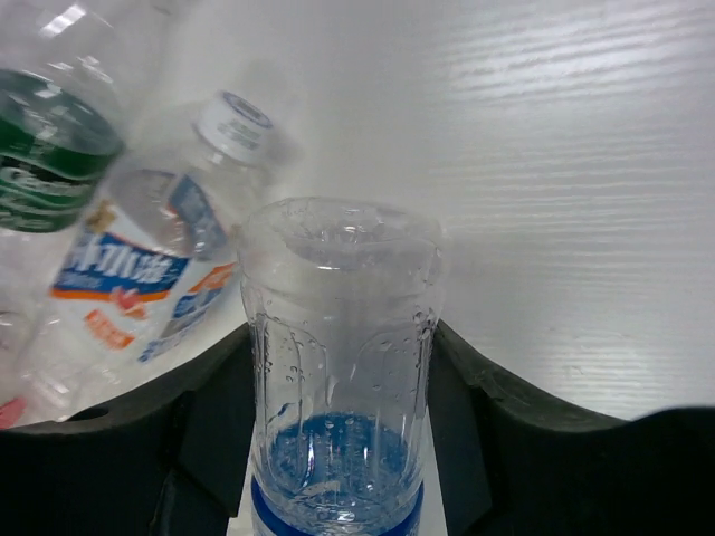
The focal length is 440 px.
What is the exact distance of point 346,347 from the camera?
145 mm

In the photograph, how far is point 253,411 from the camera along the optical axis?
126 mm

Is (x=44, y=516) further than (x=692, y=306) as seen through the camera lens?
No

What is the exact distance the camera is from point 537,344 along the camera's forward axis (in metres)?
0.203

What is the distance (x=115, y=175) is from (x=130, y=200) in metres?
0.014

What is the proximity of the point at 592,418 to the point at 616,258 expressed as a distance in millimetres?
140

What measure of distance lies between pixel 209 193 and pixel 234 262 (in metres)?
0.036

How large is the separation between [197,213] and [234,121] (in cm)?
4.1

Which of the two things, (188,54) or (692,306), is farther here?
(188,54)

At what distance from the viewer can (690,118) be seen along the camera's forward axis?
0.543 feet

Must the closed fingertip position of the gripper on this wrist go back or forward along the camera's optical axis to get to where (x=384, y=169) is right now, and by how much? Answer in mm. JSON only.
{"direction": "forward", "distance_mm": 57}

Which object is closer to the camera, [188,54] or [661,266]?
[661,266]

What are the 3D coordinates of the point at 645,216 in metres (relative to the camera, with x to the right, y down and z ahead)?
(0.116, -0.022, 0.178)

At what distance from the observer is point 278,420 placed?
0.139 metres

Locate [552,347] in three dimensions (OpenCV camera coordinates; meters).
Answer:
(0.088, 0.035, 0.201)

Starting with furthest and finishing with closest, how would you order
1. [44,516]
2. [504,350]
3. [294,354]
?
[504,350] > [294,354] > [44,516]

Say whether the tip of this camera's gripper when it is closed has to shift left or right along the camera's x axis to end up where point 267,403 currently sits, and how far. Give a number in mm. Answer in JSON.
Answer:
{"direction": "left", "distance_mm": 24}

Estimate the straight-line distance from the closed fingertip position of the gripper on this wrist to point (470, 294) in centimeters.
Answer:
8.2

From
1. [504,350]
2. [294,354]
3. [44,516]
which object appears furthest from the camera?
[504,350]

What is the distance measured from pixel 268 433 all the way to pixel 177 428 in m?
0.067

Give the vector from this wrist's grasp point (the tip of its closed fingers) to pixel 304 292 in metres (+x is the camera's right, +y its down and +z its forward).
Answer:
(-0.014, -0.012, 0.001)

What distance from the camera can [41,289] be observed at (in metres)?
0.286

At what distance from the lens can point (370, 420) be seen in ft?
0.462

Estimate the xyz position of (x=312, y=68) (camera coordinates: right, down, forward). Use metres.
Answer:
(-0.022, -0.095, 0.205)

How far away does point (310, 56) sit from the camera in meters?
0.204

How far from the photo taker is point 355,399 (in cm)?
14.2

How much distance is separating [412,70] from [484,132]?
0.041 metres
